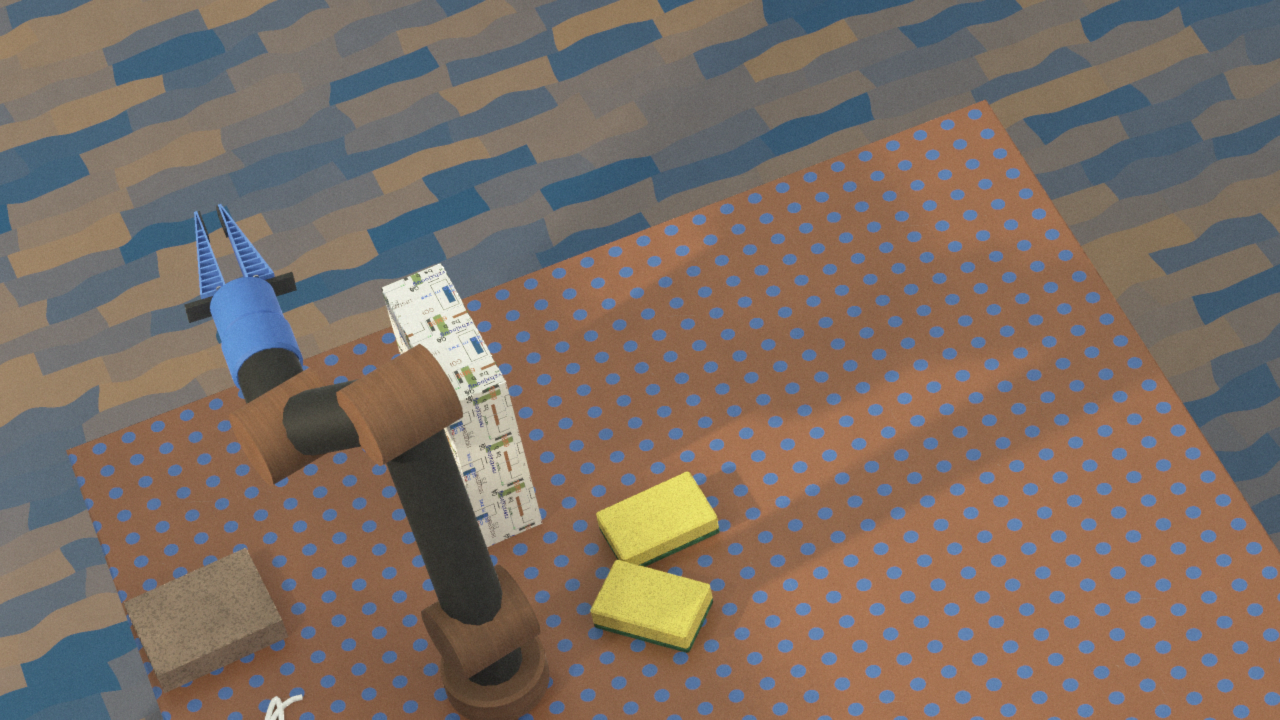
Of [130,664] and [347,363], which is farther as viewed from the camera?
[130,664]

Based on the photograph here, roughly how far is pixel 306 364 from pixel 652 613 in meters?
0.489

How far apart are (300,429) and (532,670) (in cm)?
33.2

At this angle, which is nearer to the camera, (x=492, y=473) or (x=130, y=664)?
(x=492, y=473)

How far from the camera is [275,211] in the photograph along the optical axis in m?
4.614

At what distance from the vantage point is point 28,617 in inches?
167.26

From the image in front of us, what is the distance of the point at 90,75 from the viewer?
481.9cm

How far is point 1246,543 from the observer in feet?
10.398

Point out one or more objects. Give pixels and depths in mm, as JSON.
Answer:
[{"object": "box", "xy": [481, 397], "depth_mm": 3126}]

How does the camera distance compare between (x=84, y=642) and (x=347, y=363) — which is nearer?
(x=347, y=363)

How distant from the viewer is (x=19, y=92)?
481.7 centimetres

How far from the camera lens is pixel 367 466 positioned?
132.23 inches

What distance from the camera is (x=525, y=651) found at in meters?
3.156

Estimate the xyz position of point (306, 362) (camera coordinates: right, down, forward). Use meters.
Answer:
(-0.325, 0.002, 3.450)

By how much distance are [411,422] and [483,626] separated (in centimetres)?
25.7

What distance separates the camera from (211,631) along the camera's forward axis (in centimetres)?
322.4

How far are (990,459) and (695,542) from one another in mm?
284

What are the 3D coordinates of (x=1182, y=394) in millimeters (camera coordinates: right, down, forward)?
(649, 41, 4230)
